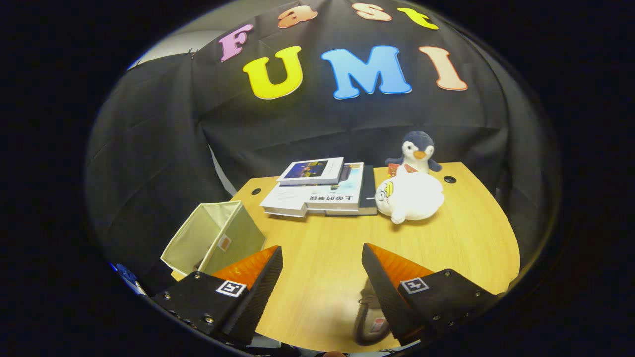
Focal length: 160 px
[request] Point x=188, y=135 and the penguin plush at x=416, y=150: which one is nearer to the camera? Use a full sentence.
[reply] In the comparison between point x=188, y=135 and the penguin plush at x=416, y=150, the closer to the camera is the penguin plush at x=416, y=150.
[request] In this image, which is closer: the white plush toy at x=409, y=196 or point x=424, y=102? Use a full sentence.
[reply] Weighing the white plush toy at x=409, y=196 against point x=424, y=102 for camera distance, the nearer is the white plush toy at x=409, y=196.
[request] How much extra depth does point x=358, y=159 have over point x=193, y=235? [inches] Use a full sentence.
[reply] The extra depth of point x=358, y=159 over point x=193, y=235 is 16.8 inches.
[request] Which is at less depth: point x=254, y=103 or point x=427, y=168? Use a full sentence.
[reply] Comparing point x=254, y=103 and point x=427, y=168, the smaller distance from the camera belongs to point x=427, y=168.
